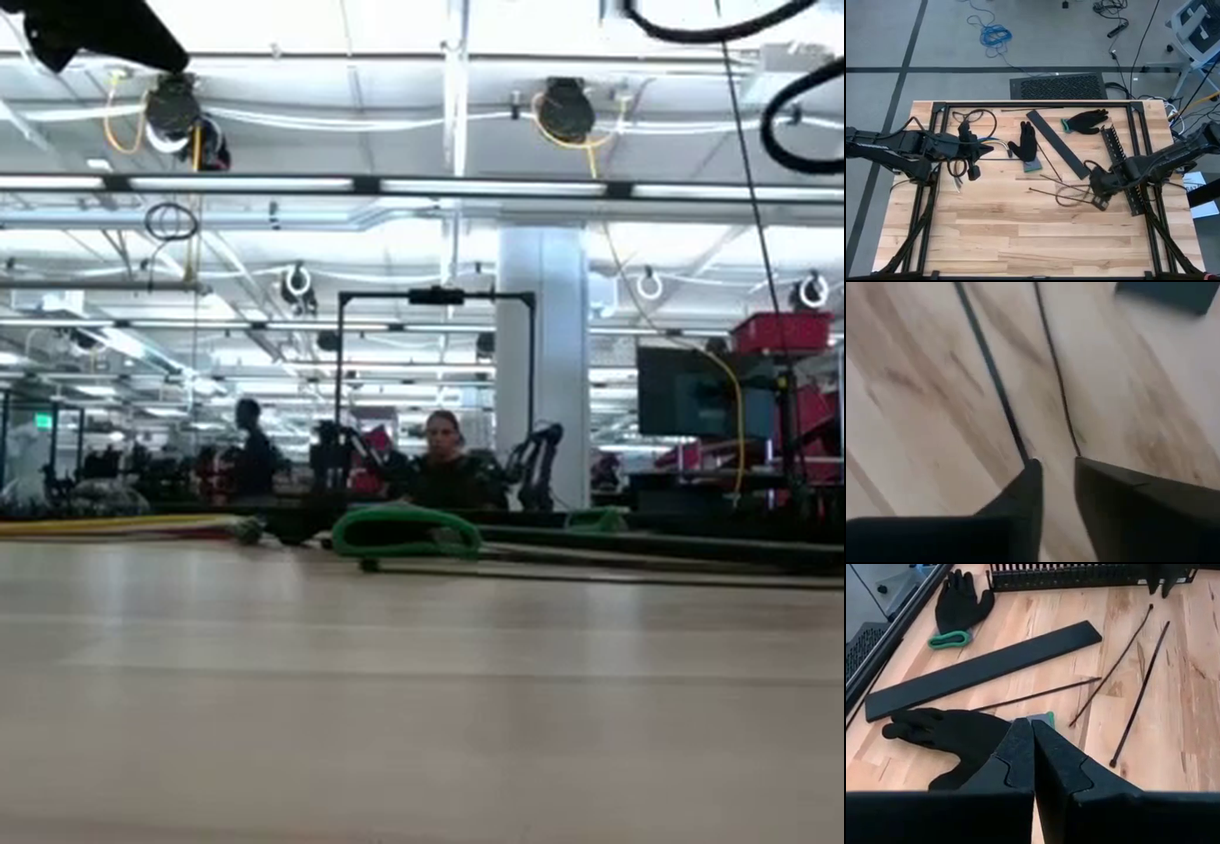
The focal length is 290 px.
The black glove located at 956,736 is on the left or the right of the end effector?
left
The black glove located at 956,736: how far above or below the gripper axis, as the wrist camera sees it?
down by 14.1cm
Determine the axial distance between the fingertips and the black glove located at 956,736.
24.3cm
